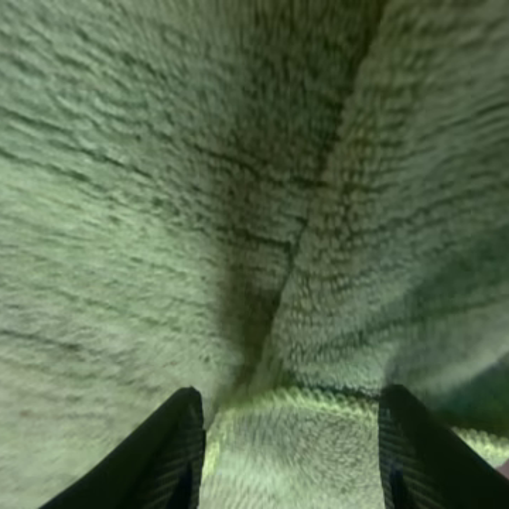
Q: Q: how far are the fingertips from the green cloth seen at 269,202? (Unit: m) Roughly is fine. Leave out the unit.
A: 0.04
